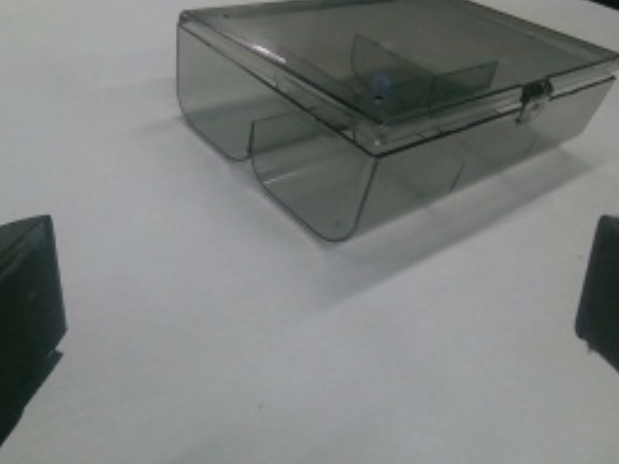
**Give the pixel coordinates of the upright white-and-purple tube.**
The camera can't see the upright white-and-purple tube from here.

**Do you have the small metal latch in sight?**
Yes.

**Give me the range from the camera to the spot at column 114, row 80. In millimetres, please. Tell me briefly.**
Depth: 274 millimetres.

